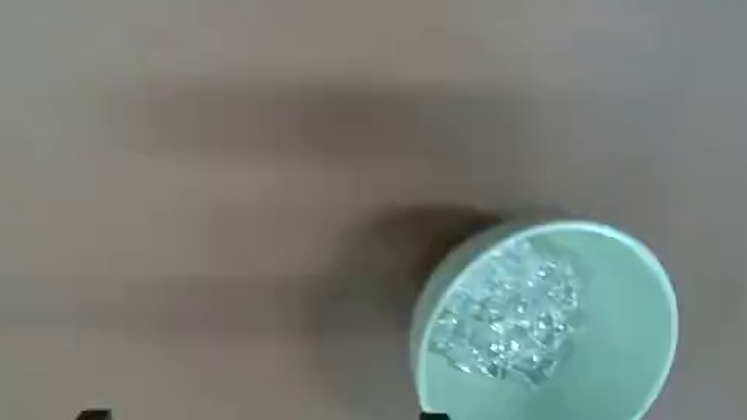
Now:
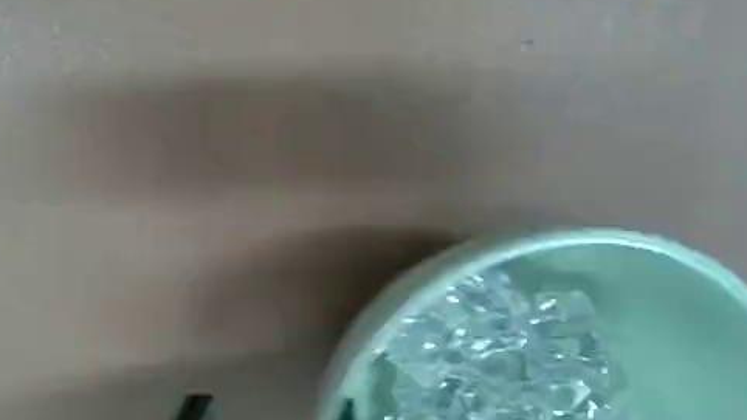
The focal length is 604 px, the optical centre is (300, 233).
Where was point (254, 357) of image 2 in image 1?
[365, 269]
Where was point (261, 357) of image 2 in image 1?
[369, 270]
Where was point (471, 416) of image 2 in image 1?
[496, 326]
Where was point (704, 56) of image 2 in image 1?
[668, 124]
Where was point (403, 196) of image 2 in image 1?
[470, 185]
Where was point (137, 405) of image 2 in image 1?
[291, 288]
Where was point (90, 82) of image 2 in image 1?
[304, 93]
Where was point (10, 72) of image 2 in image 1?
[261, 81]
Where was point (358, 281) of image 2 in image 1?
[434, 233]
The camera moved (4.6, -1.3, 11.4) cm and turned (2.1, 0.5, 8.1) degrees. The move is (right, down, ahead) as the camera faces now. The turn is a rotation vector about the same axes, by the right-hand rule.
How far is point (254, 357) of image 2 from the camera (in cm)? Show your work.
Same point in image 1: (365, 269)
Lens distortion: small
With the camera's turn undone = (365, 269) rotated by (-2.1, -0.5, -8.1) degrees = (366, 282)
Parallax in x = 366 − 254 = 112 px
Pixels from centre = 366 − 300 = 66 px
Depth = (focal length × move right − pixels from centre × move ahead) ÷ parallax = (604 × 4.6 − 66 × 11.4) ÷ 112 = (2778.4 − 752.4) ÷ 112 = 2026 ÷ 112 = 18.1 cm
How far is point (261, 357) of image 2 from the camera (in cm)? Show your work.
Same point in image 1: (369, 270)
Lens distortion: small
With the camera's turn undone = (369, 270) rotated by (-2.1, -0.5, -8.1) degrees = (370, 282)
Parallax in x = 370 − 261 = 109 px
Pixels from centre = 370 − 300 = 70 px
Depth = (focal length × move right − pixels from centre × move ahead) ÷ parallax = (604 × 4.6 − 70 × 11.4) ÷ 109 = (2778.4 − 798) ÷ 109 = 1980.4 ÷ 109 = 18.2 cm
